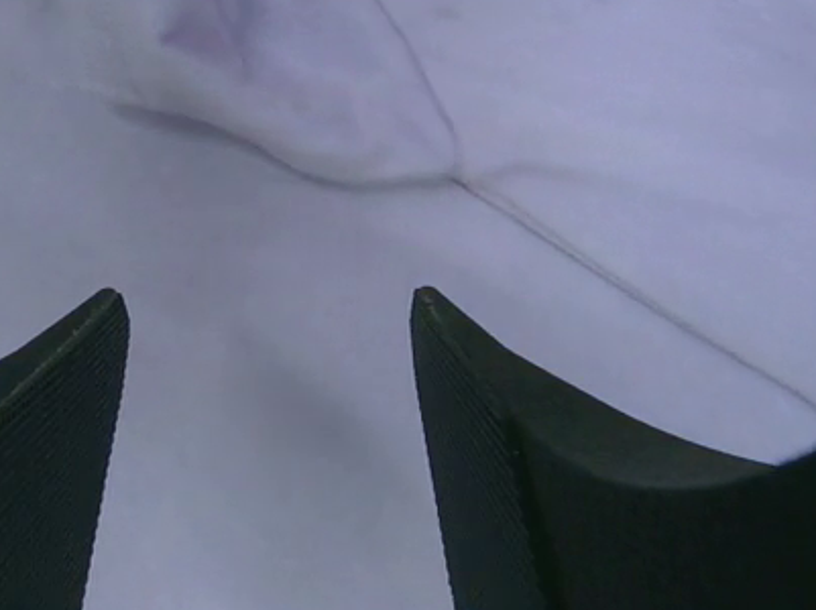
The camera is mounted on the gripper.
### How far must the arm move sideways so the gripper is aligned with the cloth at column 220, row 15, in inches?
Left 0.6 inches

### Tell me whether the jaws would still fall short of the cloth once pushed 2 inches along their axis.
Options: No | Yes
Yes

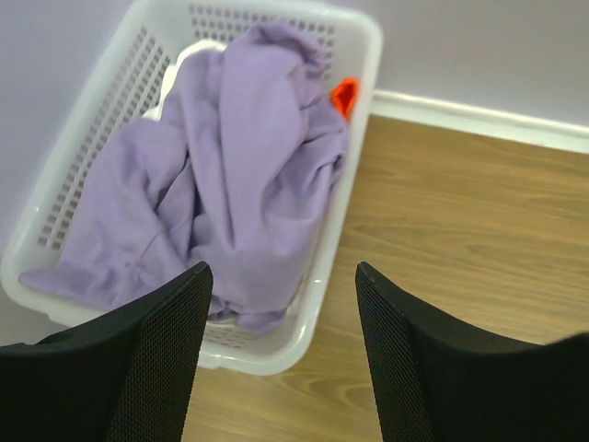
### How far must the arm move sideways so the gripper is aligned with the white lattice basket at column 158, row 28?
Options: left 5.7 inches | right 5.7 inches
left 5.7 inches

### Tell me whether the jaws would still fall short of the white lattice basket once pushed 20 inches along their axis.
Options: No | Yes
No

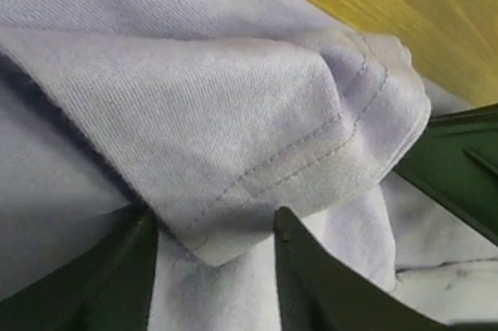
### How far must the arm move sideways so the gripper is aligned with the cloth at column 9, row 55?
Options: right 1.3 inches | left 1.3 inches
left 1.3 inches

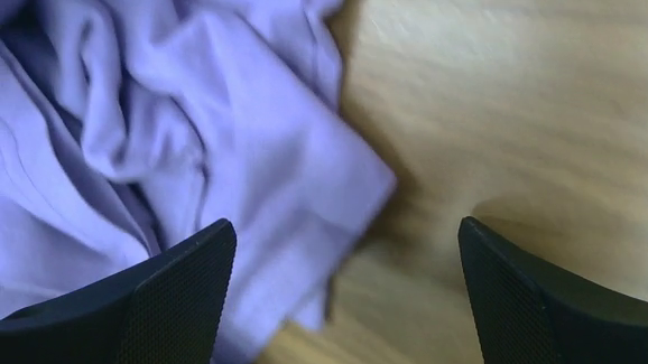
### How far must the arm move sideways so the gripper is aligned with the cloth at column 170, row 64?
Options: right 2.5 inches | left 2.5 inches
left 2.5 inches

